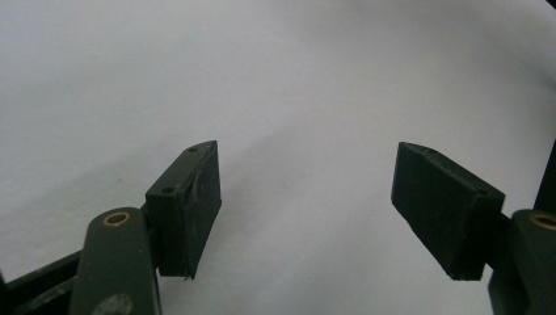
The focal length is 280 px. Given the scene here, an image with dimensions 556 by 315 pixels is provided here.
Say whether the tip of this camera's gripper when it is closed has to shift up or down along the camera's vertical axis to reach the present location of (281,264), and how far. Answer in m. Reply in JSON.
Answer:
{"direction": "down", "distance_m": 0.044}

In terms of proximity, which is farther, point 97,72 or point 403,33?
point 403,33

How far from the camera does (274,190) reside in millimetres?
148

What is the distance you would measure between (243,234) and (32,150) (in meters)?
0.096

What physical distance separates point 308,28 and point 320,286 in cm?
17.4

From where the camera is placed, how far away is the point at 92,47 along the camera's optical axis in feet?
0.473

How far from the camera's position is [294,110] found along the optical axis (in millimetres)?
174

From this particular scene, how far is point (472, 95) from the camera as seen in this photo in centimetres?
25.2

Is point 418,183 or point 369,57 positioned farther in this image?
point 369,57

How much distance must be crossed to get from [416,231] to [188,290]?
9.1cm

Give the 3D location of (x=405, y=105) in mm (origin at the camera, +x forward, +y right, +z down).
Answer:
(213, 97, -39)

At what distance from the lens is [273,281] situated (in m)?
0.130

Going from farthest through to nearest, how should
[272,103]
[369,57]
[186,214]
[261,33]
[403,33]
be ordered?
[403,33], [369,57], [261,33], [272,103], [186,214]

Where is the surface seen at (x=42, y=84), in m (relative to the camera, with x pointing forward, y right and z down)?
(0.129, -0.107, -0.033)

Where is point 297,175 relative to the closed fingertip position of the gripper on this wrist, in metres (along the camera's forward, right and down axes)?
(0.044, 0.000, 0.003)

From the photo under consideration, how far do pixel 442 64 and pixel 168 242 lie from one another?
27.6 cm

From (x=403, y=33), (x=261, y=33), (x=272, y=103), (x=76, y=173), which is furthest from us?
(x=403, y=33)

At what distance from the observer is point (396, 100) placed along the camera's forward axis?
0.212 meters

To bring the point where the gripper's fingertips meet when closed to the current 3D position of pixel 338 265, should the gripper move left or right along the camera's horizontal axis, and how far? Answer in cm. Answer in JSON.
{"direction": "right", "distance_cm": 2.1}

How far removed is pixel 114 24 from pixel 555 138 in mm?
376

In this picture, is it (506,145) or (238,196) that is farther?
(506,145)

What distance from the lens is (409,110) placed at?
0.212 m

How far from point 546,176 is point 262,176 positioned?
253mm

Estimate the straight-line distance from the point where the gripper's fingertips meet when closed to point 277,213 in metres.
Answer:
0.040

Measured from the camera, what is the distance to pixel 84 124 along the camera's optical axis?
0.421ft

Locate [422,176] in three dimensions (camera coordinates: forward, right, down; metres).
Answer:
(0.088, 0.045, 0.006)

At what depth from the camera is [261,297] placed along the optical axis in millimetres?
126
